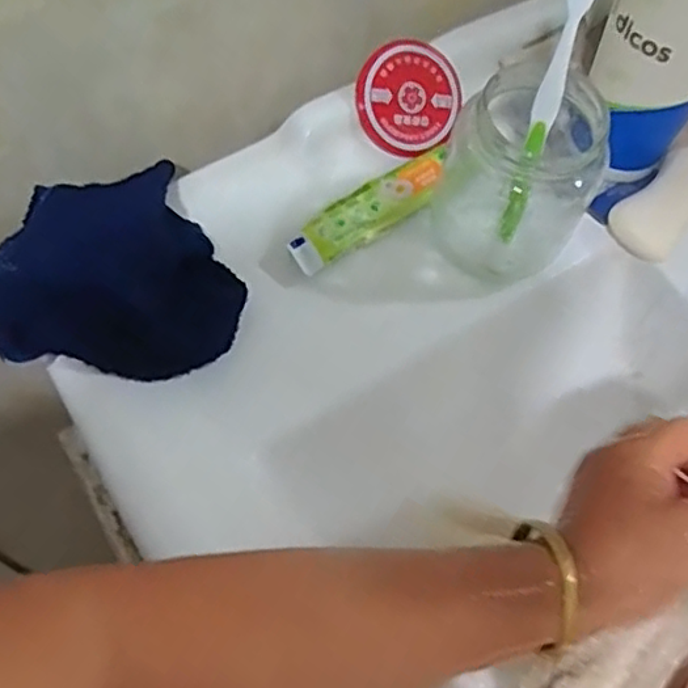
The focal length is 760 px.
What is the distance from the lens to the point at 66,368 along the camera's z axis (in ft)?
1.30

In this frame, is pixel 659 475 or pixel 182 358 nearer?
pixel 659 475

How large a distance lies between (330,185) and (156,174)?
0.345 ft

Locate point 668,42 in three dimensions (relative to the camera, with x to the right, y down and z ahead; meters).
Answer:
(0.174, -0.161, 0.399)

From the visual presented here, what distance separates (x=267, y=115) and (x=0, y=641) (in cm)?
39.0

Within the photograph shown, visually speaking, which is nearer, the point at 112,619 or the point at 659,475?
the point at 112,619

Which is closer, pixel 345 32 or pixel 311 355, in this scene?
pixel 311 355

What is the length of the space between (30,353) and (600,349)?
35.8 cm

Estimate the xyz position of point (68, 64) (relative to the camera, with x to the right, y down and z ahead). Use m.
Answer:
(-0.150, -0.152, 0.413)

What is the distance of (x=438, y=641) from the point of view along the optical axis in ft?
0.94

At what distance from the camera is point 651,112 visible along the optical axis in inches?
17.19

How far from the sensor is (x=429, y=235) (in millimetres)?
468

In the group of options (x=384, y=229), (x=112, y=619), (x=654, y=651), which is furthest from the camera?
(x=384, y=229)

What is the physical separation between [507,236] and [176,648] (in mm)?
312

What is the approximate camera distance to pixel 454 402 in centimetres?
46.9

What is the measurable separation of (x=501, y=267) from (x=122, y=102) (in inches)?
9.70

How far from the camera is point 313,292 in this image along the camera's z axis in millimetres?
454

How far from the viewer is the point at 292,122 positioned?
1.569 ft

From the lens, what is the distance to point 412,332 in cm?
45.0

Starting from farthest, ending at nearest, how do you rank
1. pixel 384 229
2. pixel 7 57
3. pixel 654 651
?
pixel 384 229 → pixel 7 57 → pixel 654 651

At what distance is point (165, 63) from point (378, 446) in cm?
25.6

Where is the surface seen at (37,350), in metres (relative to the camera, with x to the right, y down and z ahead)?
(-0.161, 0.003, 0.402)

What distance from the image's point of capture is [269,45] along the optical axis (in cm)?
47.5
